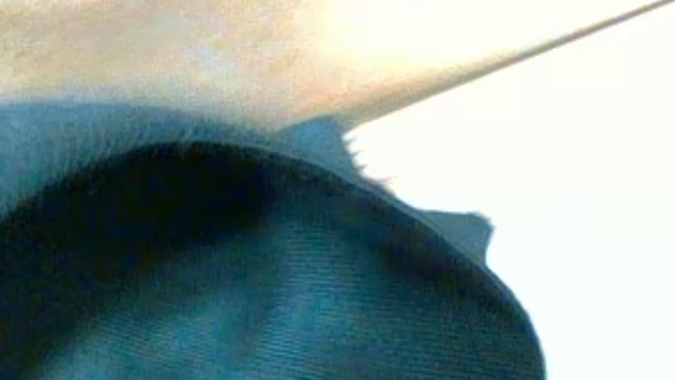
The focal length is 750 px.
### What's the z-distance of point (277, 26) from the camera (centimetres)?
Estimated at 24.5 cm.

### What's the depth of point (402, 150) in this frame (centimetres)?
Roughly 31.2 cm.

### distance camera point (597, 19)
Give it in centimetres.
Its depth is about 28.6 cm.

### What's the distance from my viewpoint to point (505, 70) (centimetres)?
About 30.5 cm from the camera.

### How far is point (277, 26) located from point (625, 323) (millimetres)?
Just about 155 mm.

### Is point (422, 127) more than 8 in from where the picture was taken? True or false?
True.

